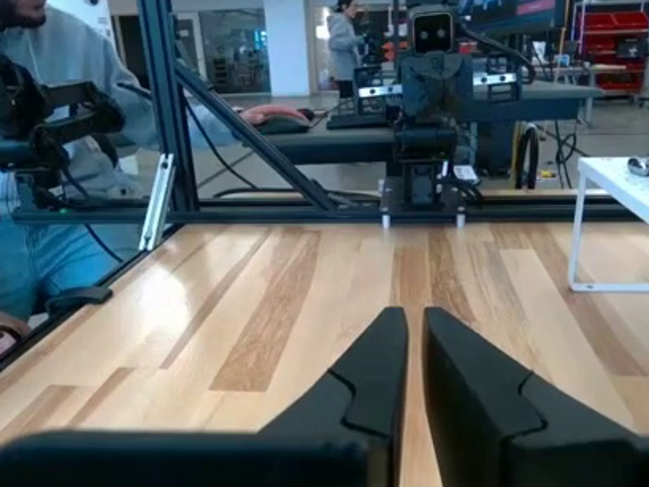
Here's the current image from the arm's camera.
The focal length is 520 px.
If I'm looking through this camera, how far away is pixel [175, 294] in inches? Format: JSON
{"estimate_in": 22.4}
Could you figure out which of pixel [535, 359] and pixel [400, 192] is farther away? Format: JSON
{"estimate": "pixel [400, 192]"}
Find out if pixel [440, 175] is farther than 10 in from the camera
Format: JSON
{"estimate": true}
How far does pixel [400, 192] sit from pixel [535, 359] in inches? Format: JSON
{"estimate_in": 16.6}
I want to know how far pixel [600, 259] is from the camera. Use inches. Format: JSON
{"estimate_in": 23.0}
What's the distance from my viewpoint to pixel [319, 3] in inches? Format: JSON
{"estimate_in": 149.5}
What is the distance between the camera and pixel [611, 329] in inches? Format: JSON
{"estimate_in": 17.4}
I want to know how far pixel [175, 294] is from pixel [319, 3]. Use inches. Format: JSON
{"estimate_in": 145.8}
